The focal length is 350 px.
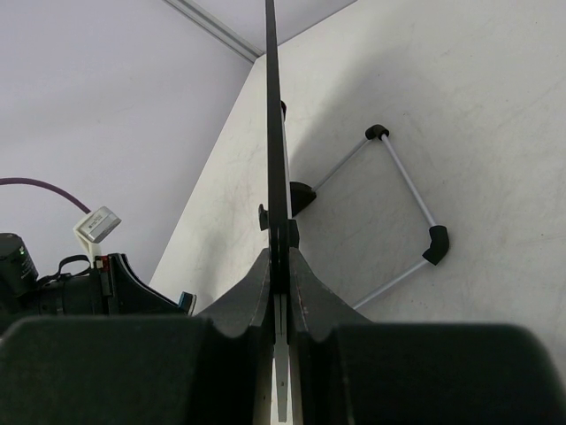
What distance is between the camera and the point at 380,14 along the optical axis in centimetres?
41.7

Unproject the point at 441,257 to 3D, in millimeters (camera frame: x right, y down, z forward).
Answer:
(102, 26, 221)

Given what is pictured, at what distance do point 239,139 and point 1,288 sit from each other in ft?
1.44

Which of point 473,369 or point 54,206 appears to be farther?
point 54,206

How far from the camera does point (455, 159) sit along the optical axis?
0.25m

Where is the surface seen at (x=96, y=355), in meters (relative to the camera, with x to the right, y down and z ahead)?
(-0.018, 0.013, 0.032)

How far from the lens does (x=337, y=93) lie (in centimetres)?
42.5

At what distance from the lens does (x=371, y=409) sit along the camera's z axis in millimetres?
29

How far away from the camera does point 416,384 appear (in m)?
0.03

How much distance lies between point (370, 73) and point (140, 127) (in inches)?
22.42

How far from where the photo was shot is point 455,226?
0.23 m

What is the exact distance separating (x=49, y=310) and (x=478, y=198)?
437mm

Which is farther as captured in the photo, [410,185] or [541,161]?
[410,185]

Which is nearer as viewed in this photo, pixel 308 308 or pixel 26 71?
pixel 308 308

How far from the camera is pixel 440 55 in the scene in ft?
0.99

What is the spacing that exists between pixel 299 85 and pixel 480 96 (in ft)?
1.07

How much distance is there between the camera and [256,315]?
3.20 inches

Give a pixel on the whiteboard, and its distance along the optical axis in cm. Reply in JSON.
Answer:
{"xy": [271, 106], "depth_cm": 14.7}
